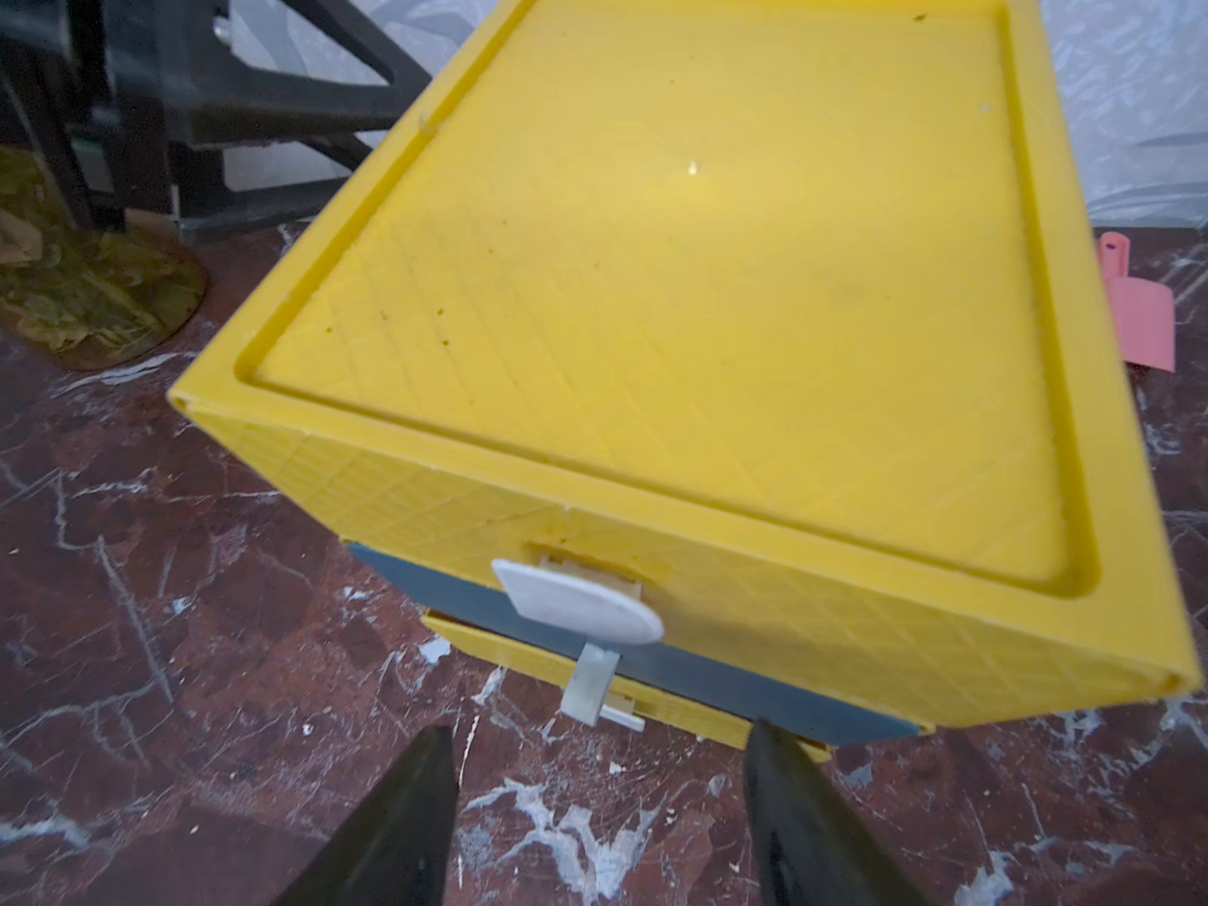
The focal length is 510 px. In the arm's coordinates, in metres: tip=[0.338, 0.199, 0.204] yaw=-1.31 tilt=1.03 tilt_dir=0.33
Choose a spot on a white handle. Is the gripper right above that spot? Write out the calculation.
White handle: at (577, 603)
Spot straight below the gripper: (640, 783)
Offset right in the image ≈ -0.006 m
Offset up in the image ≈ 0.025 m
Image right, in the arm's axes = (cos(yaw), sin(yaw)) = (cos(-1.31), sin(-1.31)) = (0.258, -0.966)
Image up, in the arm's axes = (-sin(yaw), cos(yaw)) = (0.966, 0.258)
Move = offset right · image right + offset up · image up = -0.006 · (0.258, -0.966) + 0.025 · (0.966, 0.258) = (0.023, 0.012) m
Target = tip + move = (0.338, 0.199) + (0.023, 0.012) = (0.361, 0.211) m
Length of the move = √(0.023² + 0.012²) = 0.026 m
Lined up (within 0.02 m)? 0.026 ≥ 0.02, so no
